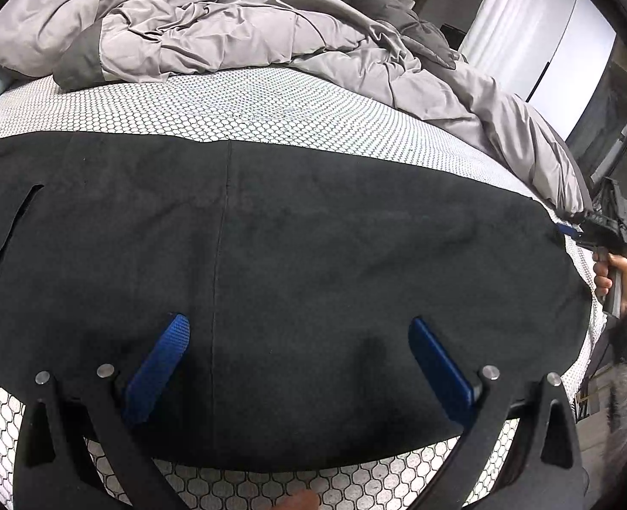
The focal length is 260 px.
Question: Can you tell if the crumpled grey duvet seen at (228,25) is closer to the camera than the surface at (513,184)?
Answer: Yes.

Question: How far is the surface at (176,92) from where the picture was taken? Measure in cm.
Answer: It's roughly 30.7 cm from the lens.

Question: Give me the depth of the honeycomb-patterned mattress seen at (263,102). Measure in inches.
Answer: I'd say 13.9 in.

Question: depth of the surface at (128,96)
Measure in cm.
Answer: The camera is 26.2 cm from the surface at (128,96).

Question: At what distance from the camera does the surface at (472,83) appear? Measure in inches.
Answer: Roughly 20.6 in.

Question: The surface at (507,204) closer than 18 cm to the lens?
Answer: No.

